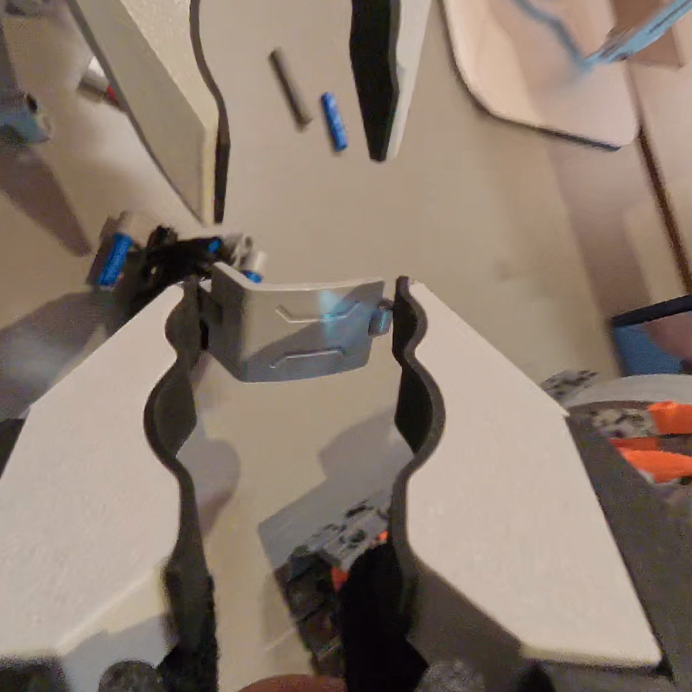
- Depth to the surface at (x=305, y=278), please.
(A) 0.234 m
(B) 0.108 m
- A
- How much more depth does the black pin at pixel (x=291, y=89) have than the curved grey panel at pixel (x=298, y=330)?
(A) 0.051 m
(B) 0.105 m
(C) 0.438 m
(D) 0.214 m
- B
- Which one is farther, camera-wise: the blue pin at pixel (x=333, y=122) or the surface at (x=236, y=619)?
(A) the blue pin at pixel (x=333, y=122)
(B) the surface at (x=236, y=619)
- A
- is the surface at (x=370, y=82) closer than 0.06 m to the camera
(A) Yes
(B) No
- B
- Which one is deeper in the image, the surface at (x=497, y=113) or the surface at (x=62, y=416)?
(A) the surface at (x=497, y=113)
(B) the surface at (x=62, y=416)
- A
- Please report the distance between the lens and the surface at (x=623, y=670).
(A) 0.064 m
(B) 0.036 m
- A
